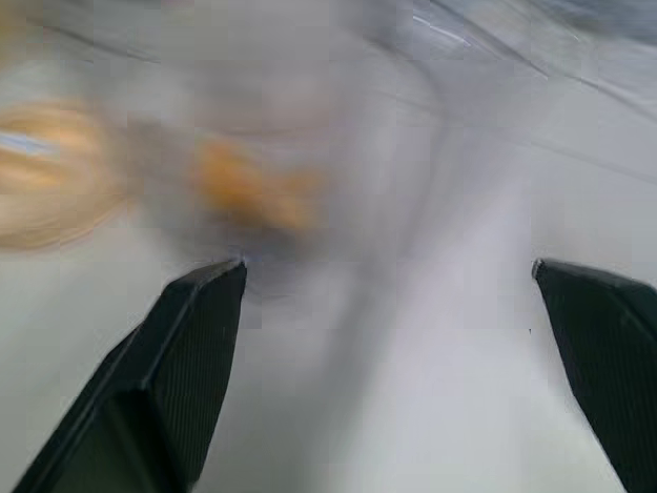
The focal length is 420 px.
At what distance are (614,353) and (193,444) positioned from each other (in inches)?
2.90

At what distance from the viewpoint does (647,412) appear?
65 millimetres

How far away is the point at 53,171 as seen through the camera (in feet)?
0.84

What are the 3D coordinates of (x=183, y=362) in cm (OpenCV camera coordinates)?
(-2.3, 1.8, 6.4)

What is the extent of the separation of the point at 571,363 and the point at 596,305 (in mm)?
17

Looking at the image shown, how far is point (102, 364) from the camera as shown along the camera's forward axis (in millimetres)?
59

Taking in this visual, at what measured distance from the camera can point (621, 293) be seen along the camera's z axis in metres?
0.07

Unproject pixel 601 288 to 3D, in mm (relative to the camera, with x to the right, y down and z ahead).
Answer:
(50, 8, 76)

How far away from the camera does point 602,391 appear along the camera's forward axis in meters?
0.08

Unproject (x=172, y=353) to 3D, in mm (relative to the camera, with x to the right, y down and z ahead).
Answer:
(-23, 16, 61)

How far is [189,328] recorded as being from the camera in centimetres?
6.7

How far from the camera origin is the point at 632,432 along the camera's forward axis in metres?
0.07

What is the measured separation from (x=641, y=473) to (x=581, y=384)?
0.02 metres

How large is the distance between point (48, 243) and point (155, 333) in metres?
0.23

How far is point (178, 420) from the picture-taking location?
62 millimetres

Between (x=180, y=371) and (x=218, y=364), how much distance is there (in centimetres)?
1.7

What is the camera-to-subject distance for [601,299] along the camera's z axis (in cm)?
7.6
